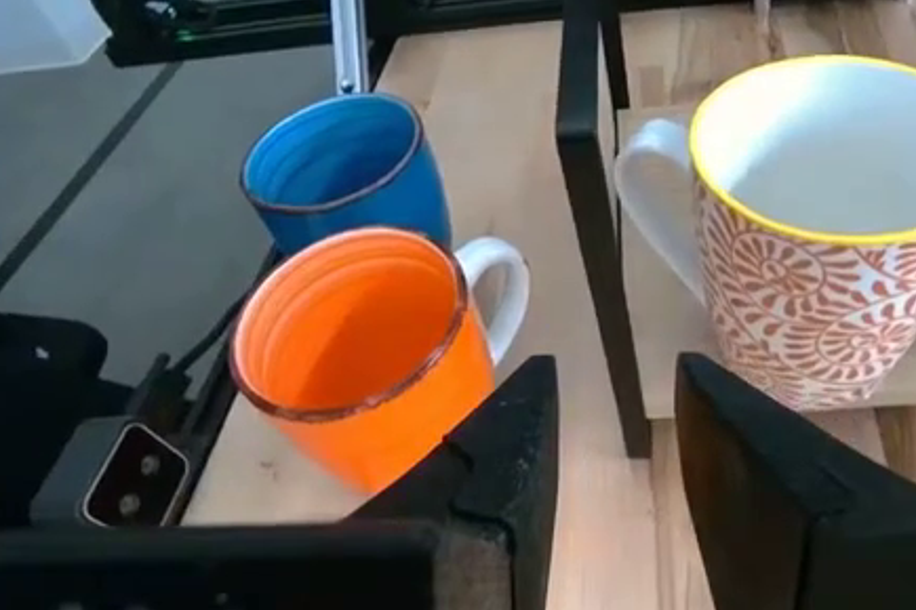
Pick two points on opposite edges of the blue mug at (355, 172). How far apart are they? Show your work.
True span ≈ 9.1 cm
Edge pixels: (240, 177), (436, 169)
Apparent span = √((436 − 240)² + (177 − 169)²) = 196 px
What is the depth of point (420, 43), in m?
0.596
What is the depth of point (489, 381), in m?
0.280
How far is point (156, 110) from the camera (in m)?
2.283
